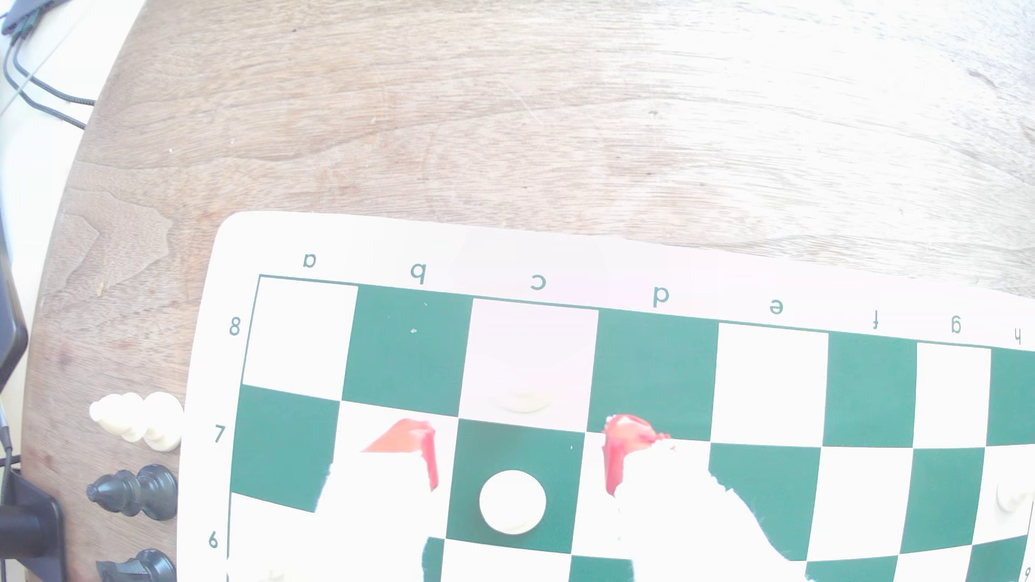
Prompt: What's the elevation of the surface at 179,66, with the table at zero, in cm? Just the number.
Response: 0

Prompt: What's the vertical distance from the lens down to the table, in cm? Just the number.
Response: 20

